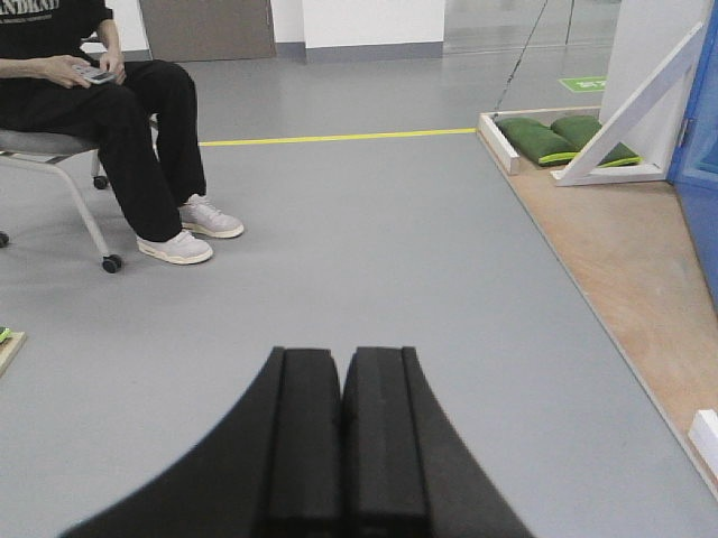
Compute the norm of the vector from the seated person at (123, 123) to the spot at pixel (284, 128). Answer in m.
Approximately 1.37 metres.

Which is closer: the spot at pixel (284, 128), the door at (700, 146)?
The door at (700, 146).

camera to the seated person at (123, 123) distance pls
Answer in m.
Approximately 1.55 metres.

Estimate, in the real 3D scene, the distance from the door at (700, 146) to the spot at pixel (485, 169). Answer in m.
Approximately 0.75 metres.

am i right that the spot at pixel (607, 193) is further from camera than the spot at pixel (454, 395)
Yes.

